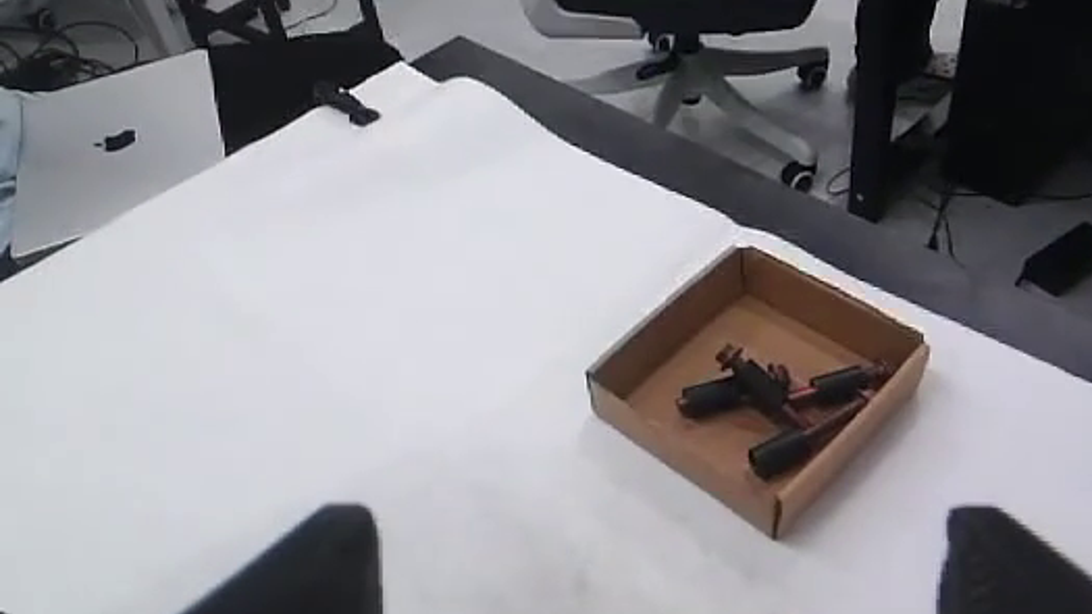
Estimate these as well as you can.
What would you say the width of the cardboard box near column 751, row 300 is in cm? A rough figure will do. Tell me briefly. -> Something like 16 centimetres.
